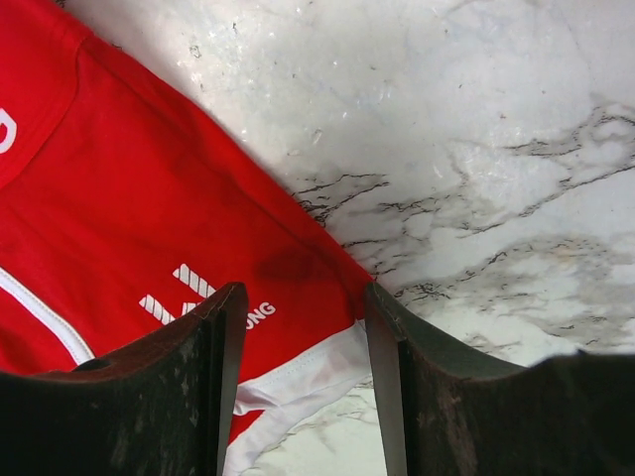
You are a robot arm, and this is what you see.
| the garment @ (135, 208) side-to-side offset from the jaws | Left 0.07 m |
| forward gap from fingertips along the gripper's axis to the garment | 0.03 m |
